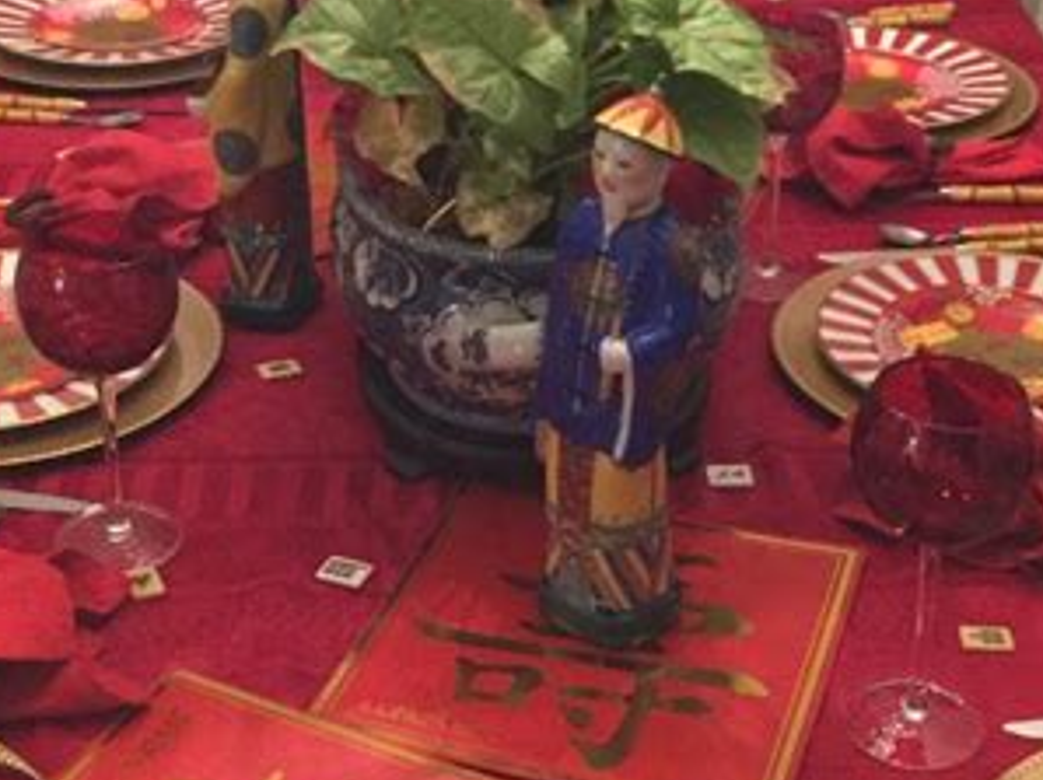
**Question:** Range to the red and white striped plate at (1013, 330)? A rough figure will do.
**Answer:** That's 198 cm.

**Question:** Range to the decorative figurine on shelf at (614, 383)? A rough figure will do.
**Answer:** That's 162 cm.

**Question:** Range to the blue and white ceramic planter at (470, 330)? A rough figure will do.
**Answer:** That's 177 cm.

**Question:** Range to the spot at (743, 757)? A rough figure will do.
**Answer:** That's 161 cm.

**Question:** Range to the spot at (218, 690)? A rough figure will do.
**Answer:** That's 166 cm.

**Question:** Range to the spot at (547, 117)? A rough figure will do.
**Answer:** That's 174 cm.

